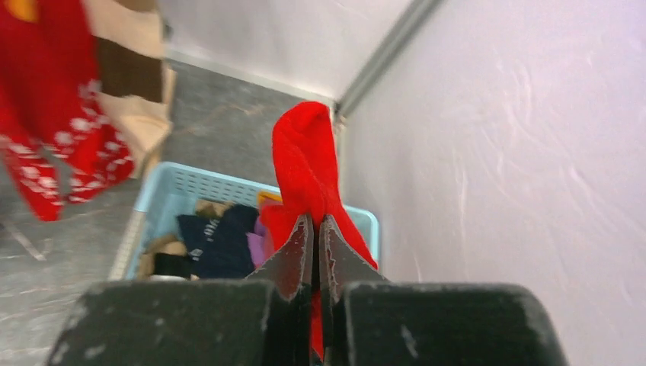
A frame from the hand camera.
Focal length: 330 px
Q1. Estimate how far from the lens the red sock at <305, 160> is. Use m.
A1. 0.158 meters.

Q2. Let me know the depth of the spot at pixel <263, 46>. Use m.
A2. 0.536 meters.

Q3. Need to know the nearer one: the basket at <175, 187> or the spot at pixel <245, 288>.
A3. The spot at pixel <245, 288>.

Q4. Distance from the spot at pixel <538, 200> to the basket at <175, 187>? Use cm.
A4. 39.6 centimeters.

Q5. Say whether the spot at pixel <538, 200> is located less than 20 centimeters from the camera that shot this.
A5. Nope.

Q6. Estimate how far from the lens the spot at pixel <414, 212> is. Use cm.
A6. 38.9 centimeters.

